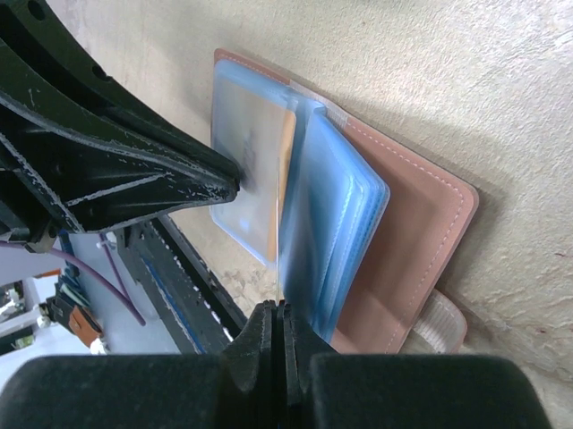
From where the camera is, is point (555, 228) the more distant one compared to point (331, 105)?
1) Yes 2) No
2) No
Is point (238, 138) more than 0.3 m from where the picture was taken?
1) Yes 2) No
2) No
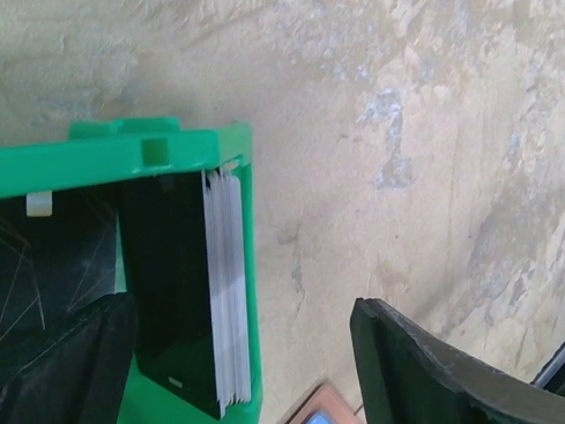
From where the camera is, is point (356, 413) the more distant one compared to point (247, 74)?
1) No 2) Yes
2) Yes
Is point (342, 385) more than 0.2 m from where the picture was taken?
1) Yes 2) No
1) Yes
